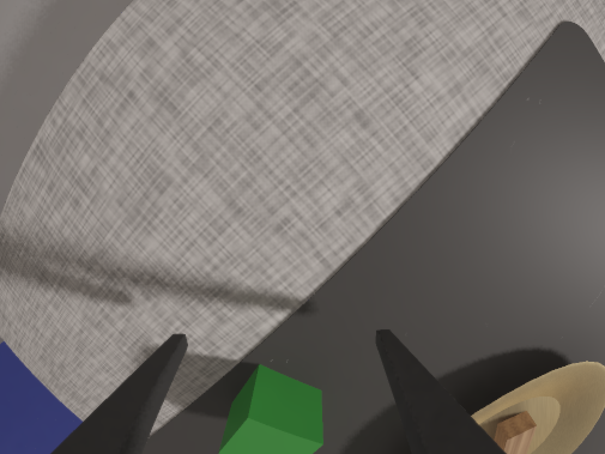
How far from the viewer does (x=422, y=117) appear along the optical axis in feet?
0.36

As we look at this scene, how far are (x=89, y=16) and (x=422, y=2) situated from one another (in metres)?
1.13

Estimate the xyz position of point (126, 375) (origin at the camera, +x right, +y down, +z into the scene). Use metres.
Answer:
(-0.102, 0.086, 0.150)

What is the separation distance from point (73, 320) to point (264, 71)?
163 mm

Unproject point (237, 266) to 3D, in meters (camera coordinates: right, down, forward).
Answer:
(-0.027, 0.016, 0.129)

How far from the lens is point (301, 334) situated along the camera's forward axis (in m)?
0.14

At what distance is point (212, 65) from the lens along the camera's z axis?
10.7cm

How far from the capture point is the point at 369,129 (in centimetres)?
11.3

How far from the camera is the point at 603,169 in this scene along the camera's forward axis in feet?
0.36

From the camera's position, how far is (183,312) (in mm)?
136

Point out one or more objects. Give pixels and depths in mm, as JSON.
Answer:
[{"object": "cube", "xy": [273, 423], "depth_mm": 111}, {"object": "block", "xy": [515, 436], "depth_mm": 136}, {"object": "plate", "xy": [554, 415], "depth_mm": 153}]

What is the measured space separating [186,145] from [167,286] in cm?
6.3

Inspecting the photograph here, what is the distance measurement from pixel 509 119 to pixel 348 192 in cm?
7.8

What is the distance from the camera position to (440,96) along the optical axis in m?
0.11

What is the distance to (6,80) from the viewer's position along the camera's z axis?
0.74m
